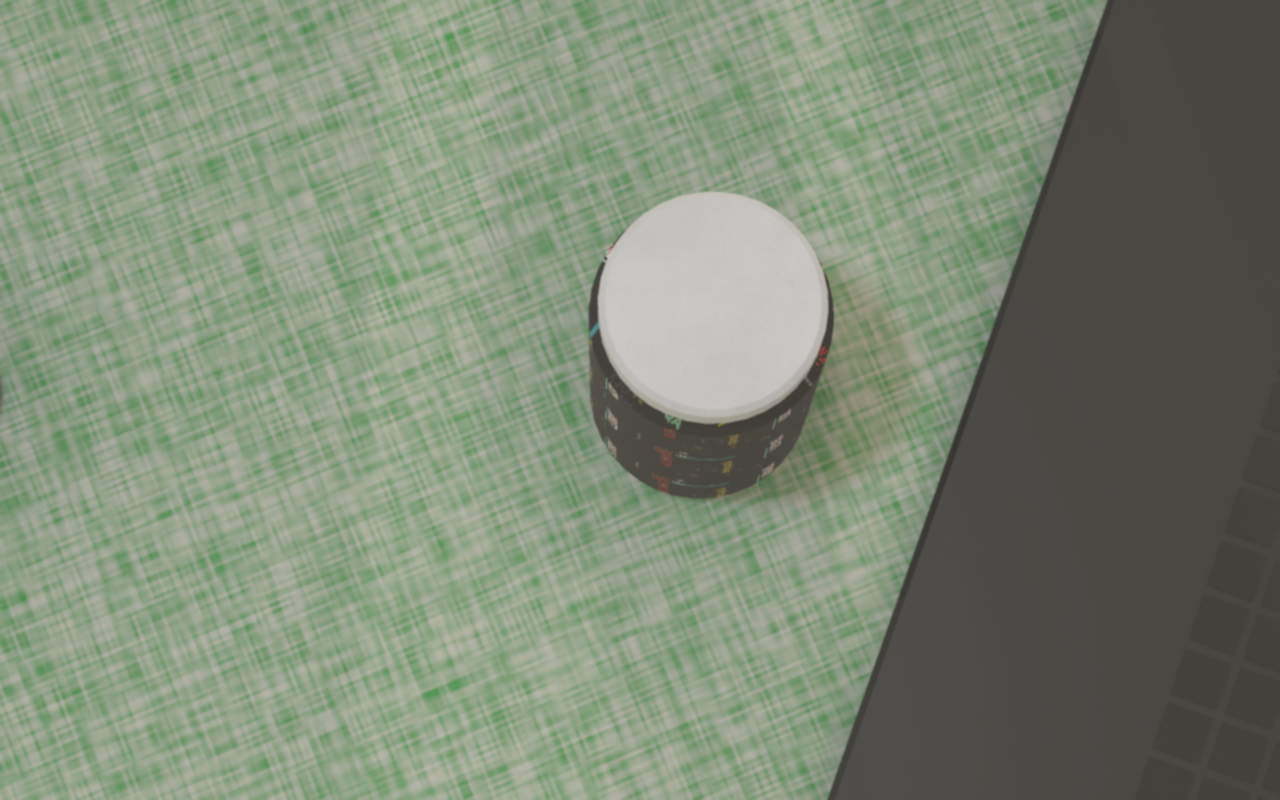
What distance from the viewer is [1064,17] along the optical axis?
48.12 inches

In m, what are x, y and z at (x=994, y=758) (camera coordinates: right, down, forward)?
(0.116, 0.117, 1.166)

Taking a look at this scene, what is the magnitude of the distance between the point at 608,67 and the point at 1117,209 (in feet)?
0.589

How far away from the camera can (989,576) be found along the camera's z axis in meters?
1.177

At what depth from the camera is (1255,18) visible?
1.211 meters

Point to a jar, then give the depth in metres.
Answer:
(707, 343), 1.046 metres

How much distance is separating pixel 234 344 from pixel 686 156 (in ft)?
0.544

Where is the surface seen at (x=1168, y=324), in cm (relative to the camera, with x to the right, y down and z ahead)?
(17.7, -2.5, 119.2)

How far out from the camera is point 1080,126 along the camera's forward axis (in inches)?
47.38

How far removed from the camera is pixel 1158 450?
46.64 inches

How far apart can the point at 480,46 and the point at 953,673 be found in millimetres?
267

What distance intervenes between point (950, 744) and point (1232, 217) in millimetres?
202

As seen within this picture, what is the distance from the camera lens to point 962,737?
1.167m

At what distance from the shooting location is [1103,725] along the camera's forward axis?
1.169 m

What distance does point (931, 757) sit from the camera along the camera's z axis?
1.166m
